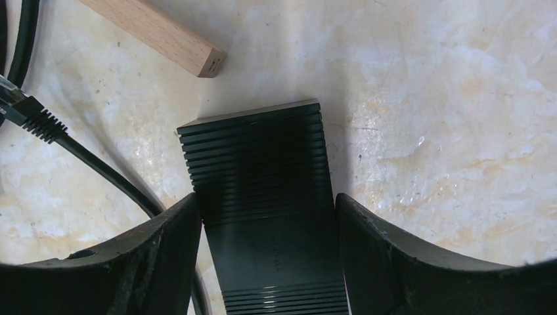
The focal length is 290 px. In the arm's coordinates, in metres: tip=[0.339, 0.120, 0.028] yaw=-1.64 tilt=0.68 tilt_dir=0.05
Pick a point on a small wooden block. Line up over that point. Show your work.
Small wooden block: pixel (134, 14)
Where the gripper would land: (271, 198)
Error right in the picture ≈ -0.057 m
Error up in the picture ≈ 0.085 m
Picture right, in the arm's axes = (cos(yaw), sin(yaw)) = (cos(-1.64), sin(-1.64)) = (-0.069, -0.998)
Picture up, in the arm's axes = (-sin(yaw), cos(yaw)) = (0.998, -0.069)
Move = error right × picture right + error up × picture up = -0.057 × (-0.069, -0.998) + 0.085 × (0.998, -0.069) = (0.089, 0.051) m
New position = tip + move = (0.339, 0.120) + (0.089, 0.051) = (0.428, 0.171) m
Length of the move = √(0.089² + 0.051²) = 0.103 m
Lined up already (within 0.02 m)? 0.103 ≥ 0.02, so no
